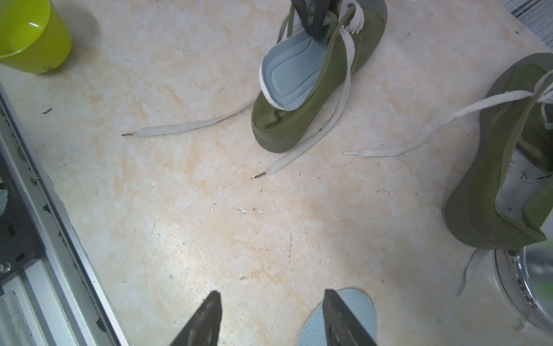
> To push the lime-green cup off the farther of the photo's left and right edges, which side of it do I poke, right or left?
left
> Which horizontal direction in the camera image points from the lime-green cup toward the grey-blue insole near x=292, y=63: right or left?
right
